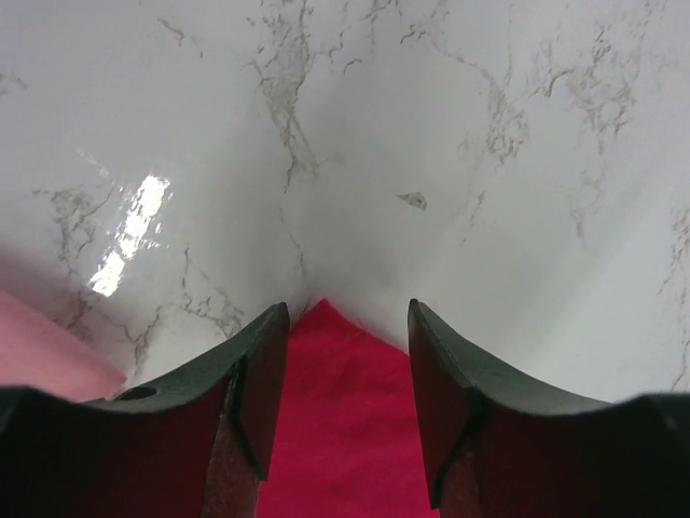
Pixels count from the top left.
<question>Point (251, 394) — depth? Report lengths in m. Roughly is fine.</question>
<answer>About 0.09 meters</answer>
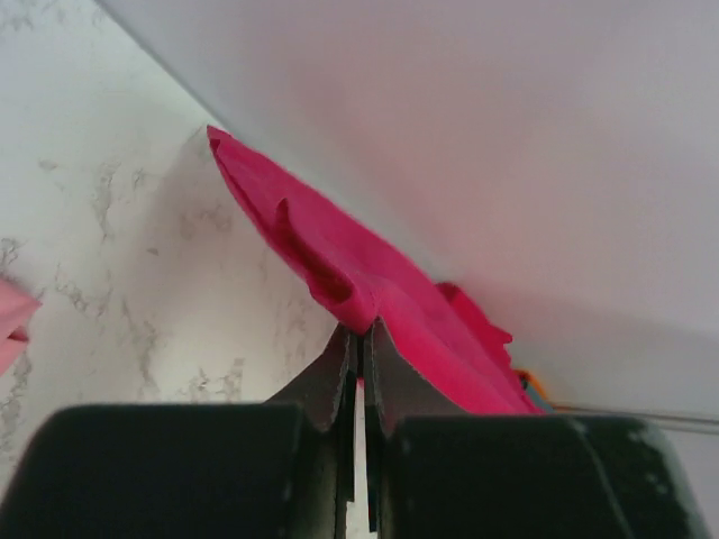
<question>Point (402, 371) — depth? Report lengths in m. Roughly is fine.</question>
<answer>About 0.10 meters</answer>
